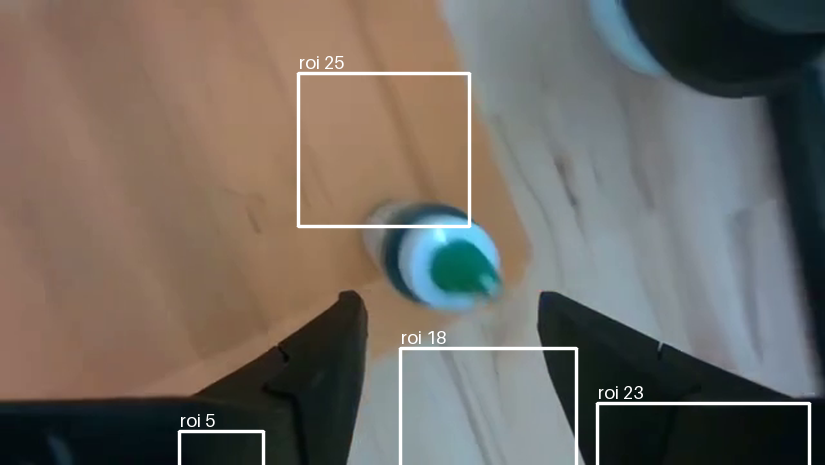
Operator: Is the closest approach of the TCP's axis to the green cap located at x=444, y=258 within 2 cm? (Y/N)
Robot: Y.
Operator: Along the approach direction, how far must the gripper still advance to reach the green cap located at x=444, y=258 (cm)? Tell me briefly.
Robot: Around 1.1 cm to go.
